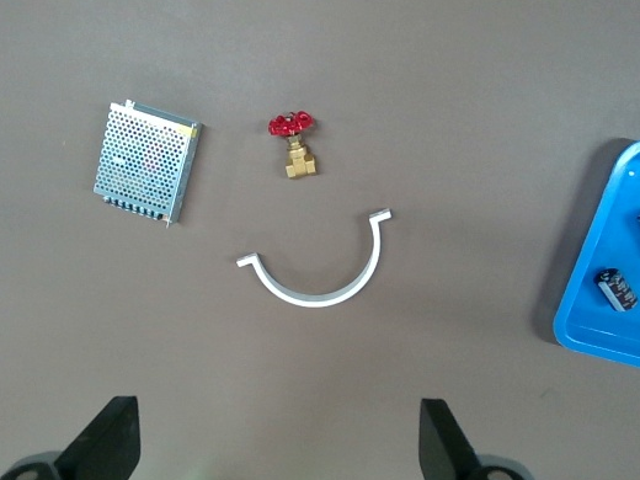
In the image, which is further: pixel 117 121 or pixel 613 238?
pixel 613 238

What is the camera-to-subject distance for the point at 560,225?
59.0 centimetres

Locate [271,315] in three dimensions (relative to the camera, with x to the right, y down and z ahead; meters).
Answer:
(-0.065, 0.100, 0.631)

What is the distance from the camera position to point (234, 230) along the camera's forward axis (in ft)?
2.00

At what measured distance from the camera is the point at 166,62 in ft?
1.86

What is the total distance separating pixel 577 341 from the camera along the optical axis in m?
0.59

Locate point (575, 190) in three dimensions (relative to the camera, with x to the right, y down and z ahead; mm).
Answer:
(308, -60, 580)

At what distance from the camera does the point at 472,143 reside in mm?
573

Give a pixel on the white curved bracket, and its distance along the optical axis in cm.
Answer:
[316,302], 60.3 cm

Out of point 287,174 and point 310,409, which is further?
point 310,409

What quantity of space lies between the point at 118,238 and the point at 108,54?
0.744 feet

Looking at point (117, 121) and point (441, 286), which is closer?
point (117, 121)

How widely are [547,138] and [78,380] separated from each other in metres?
0.70

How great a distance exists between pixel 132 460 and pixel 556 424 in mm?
657

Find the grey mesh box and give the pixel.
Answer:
(148,161)

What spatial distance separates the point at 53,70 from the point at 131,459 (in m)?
0.58

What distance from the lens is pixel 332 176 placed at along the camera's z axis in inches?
23.16

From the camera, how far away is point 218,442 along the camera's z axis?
675 millimetres

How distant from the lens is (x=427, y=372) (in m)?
0.64
